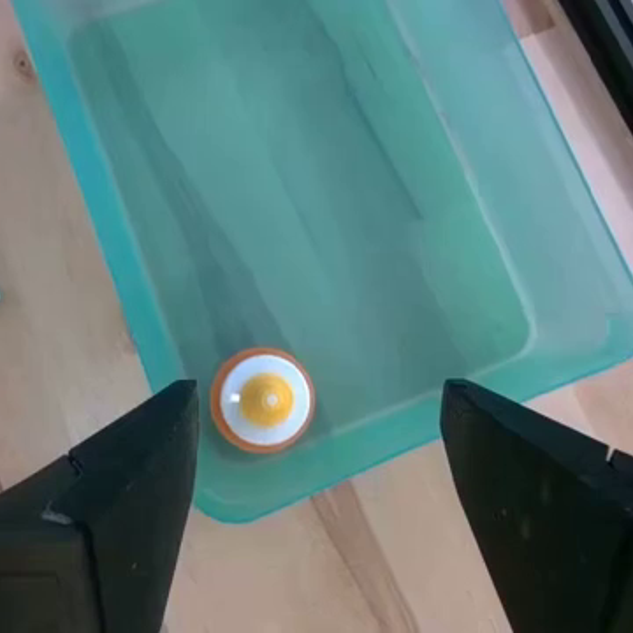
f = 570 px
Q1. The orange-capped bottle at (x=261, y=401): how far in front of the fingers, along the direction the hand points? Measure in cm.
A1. 5.0 cm

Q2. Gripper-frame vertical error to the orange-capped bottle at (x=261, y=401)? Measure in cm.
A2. Down 2.5 cm

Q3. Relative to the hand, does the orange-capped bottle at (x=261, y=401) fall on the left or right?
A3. Left

